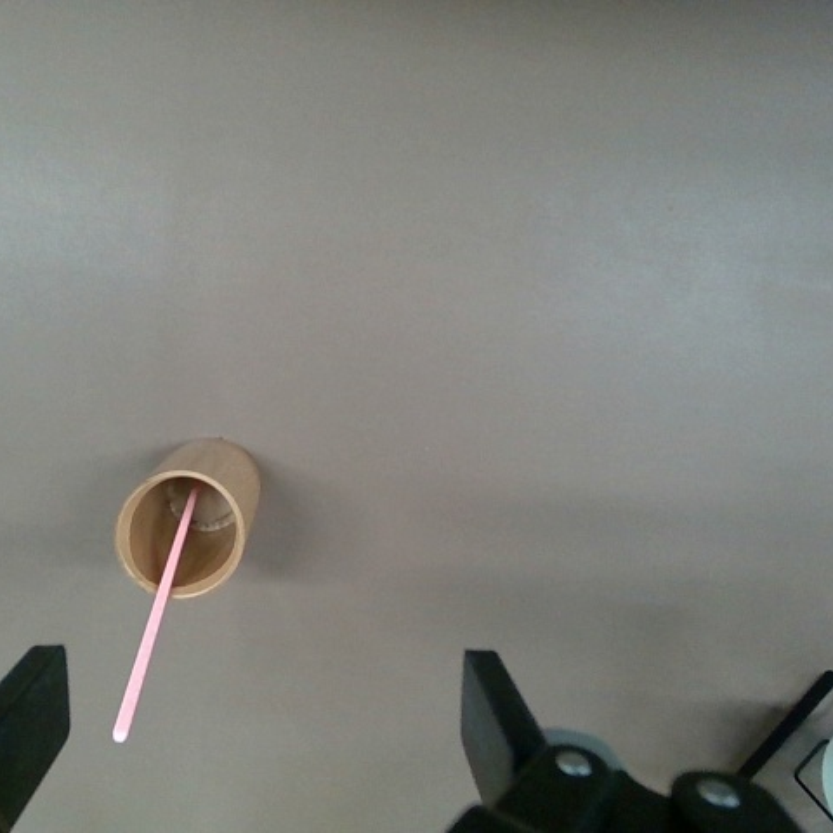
* **side shift to align with the tan cup:** left 5.3 cm
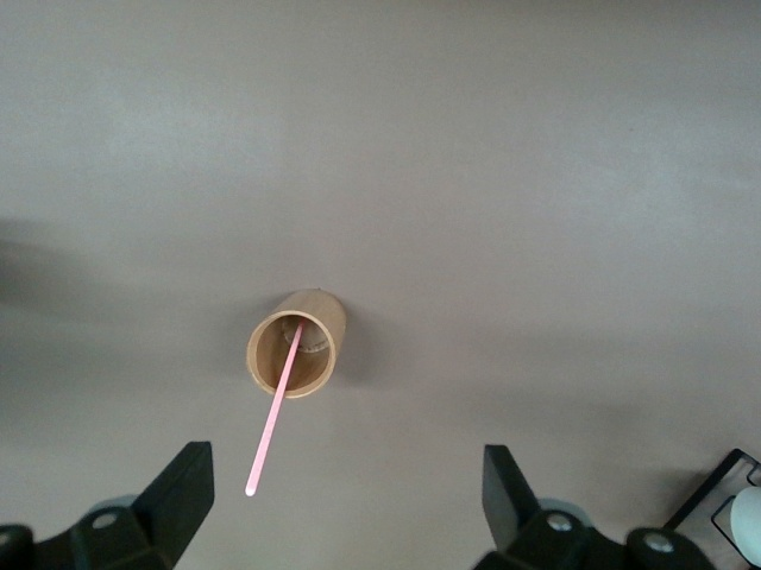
* **side shift to align with the tan cup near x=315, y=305:** left 5.3 cm
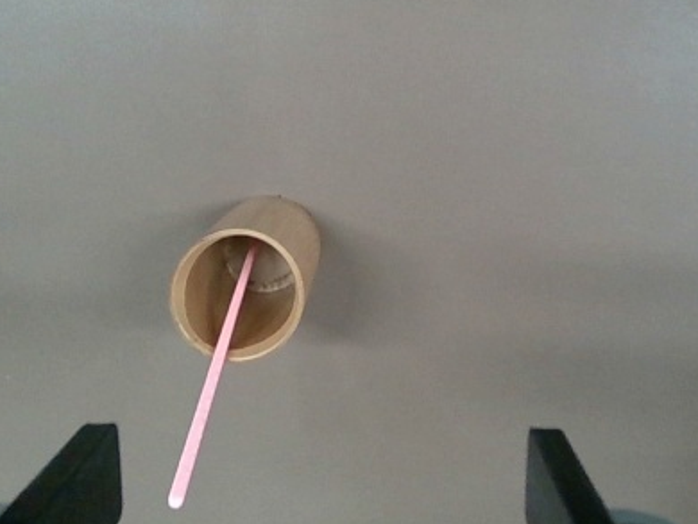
* **side shift to align with the tan cup:** left 5.3 cm
